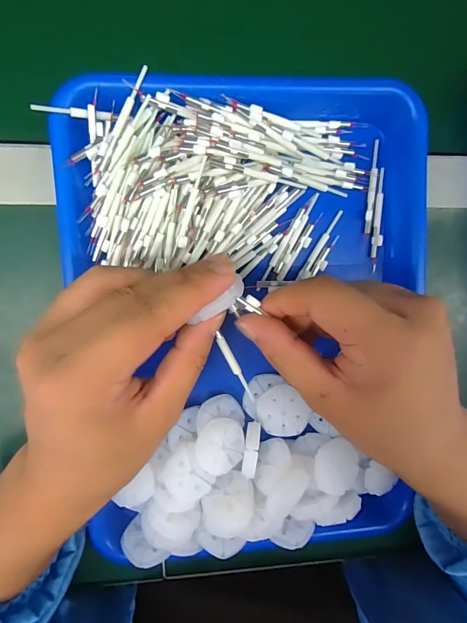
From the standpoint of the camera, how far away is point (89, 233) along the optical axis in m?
0.230

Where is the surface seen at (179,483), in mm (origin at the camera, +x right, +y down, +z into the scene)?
(-37, 116, 235)

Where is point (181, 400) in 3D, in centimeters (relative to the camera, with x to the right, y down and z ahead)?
(-2.7, 4.6, 18.0)

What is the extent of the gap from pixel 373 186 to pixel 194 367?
195 millimetres

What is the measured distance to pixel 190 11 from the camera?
2.143 ft

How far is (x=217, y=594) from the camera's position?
11.26 inches

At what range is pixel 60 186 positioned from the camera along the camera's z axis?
0.218 m

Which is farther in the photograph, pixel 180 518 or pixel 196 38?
pixel 196 38

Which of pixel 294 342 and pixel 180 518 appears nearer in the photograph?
pixel 294 342

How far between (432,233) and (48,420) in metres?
0.295

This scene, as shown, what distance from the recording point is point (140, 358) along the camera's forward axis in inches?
5.91

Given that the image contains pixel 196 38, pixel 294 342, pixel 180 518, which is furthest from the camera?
pixel 196 38

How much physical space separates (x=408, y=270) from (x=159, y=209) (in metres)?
0.183

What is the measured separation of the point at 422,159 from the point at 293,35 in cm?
62.0

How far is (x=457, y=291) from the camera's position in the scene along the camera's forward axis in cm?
28.9

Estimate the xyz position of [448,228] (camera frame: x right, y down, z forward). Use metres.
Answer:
(0.174, -0.067, 0.281)

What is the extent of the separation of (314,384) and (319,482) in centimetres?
10.4

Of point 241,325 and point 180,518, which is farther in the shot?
point 180,518

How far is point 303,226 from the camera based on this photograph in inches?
10.18

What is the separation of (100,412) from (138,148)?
0.164 m

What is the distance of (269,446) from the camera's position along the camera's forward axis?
0.262 metres

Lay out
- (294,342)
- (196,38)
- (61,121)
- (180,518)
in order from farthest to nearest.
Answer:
(196,38) > (180,518) > (61,121) > (294,342)

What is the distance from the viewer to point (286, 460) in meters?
0.249
